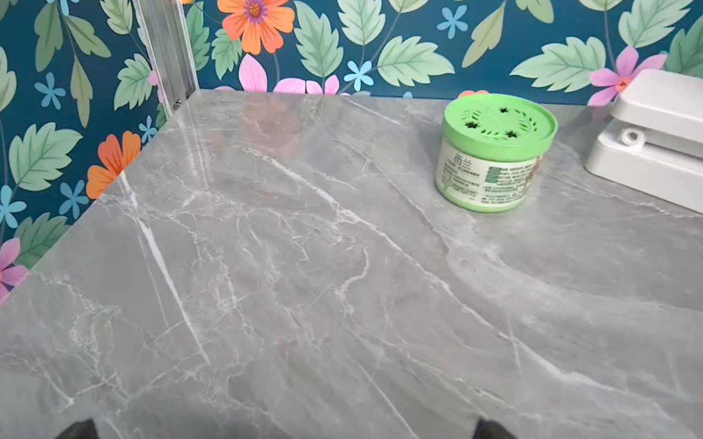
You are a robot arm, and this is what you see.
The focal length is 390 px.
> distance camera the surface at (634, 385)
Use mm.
around 201 millimeters
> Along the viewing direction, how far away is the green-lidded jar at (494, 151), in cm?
around 26.2 centimeters
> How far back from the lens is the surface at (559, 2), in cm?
around 38.8 centimeters
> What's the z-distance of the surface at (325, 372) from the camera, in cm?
around 19.5 centimeters
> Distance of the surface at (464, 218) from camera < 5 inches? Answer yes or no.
no
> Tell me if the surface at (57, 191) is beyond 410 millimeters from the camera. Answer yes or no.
no
